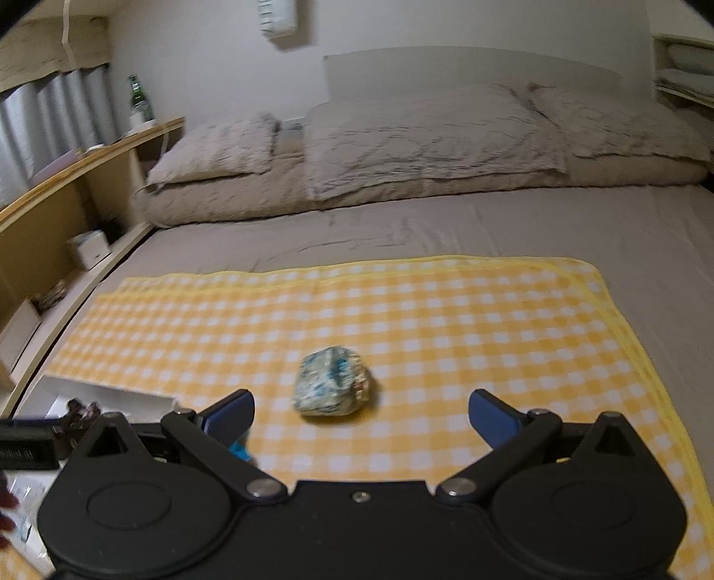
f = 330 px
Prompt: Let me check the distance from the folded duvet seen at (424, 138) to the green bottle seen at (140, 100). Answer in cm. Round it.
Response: 106 cm

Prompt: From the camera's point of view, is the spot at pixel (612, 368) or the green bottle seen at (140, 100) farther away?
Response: The green bottle seen at (140, 100)

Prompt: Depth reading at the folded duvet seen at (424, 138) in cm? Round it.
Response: 77 cm

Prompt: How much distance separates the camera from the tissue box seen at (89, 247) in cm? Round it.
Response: 66 cm

